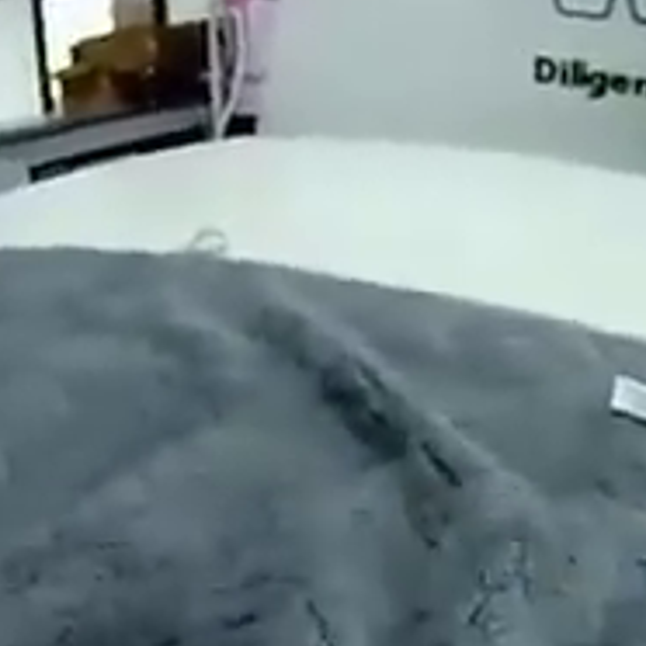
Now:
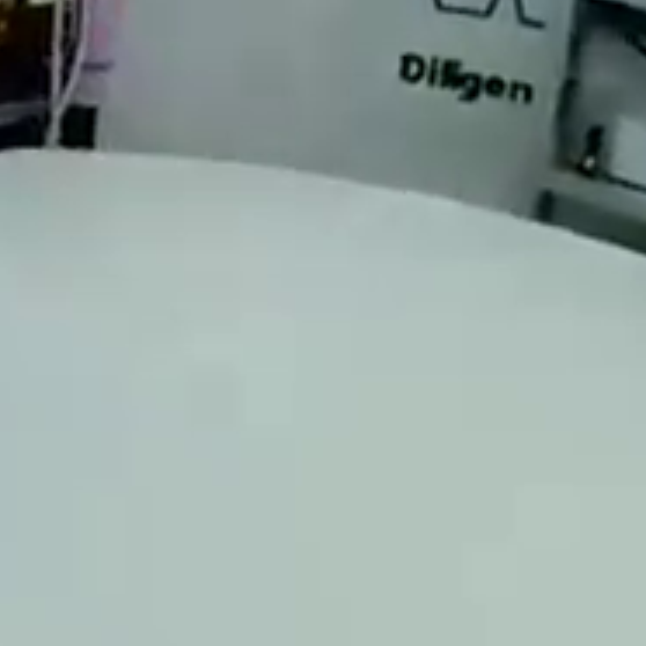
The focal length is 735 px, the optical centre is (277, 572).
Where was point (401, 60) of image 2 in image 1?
[533, 63]
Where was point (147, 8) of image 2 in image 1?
[296, 26]
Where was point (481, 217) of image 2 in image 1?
[641, 182]
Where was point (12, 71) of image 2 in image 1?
[171, 84]
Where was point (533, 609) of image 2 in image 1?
out of view
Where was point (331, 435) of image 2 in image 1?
[613, 259]
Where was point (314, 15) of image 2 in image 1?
[450, 24]
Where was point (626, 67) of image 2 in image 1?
out of view
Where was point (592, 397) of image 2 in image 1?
out of view
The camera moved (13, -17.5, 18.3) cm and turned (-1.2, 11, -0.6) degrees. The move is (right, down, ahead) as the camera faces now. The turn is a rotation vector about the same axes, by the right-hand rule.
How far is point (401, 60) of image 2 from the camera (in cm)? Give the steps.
Match in image 1: (533, 63)
Lens distortion: too large to triangulate
Estimated depth ≈ 207.6 cm
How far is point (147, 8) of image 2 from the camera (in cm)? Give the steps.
Match in image 1: (296, 26)
Lens distortion: too large to triangulate
Estimated depth ≈ 213.3 cm
